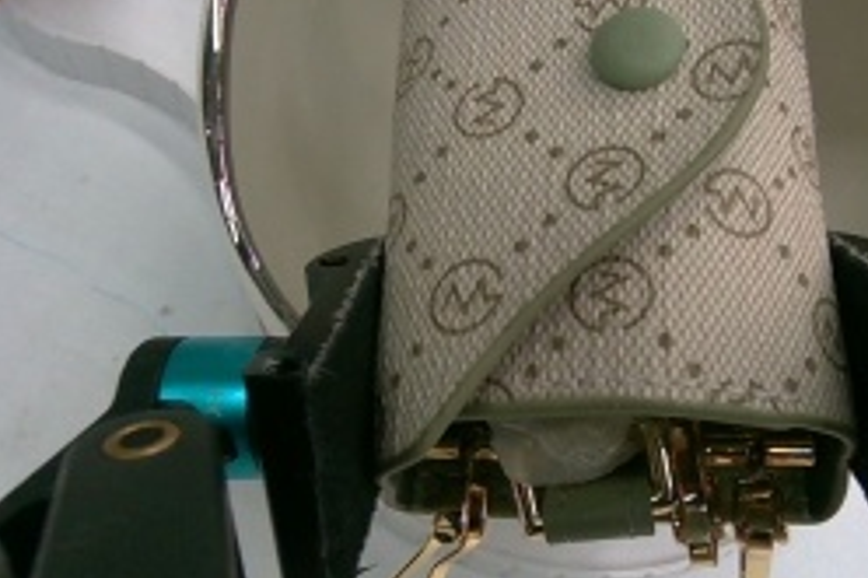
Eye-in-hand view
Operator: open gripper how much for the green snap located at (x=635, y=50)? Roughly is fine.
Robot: Around 0.01 m
